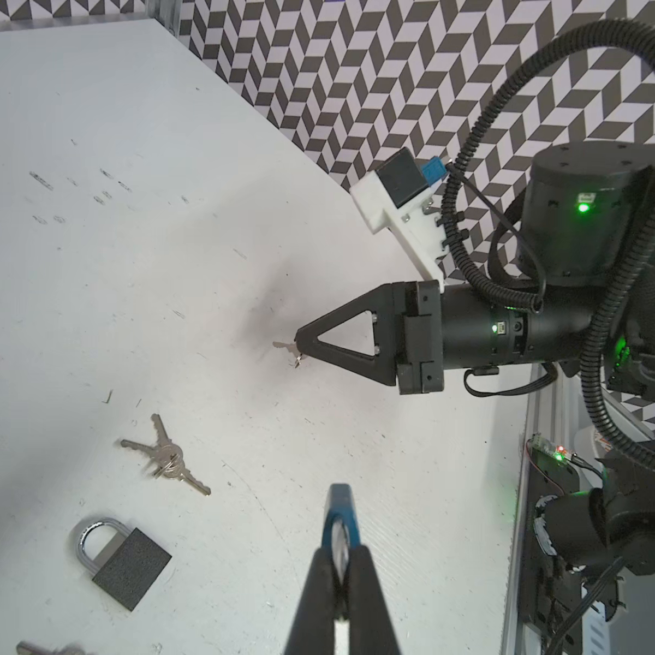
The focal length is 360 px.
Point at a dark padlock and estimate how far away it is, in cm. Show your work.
Position in the image: (135, 565)
Edges: (83, 530), (152, 584)
Apparent span = sqrt((152 - 83)^2 + (584 - 530)^2) = 88 px
True span: about 5.1 cm
Depth = focal length * true span / apparent span = 360 * 5.1 / 88 = 20.9 cm
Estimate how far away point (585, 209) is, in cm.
18.0
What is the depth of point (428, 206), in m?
0.25
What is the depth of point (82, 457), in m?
0.23
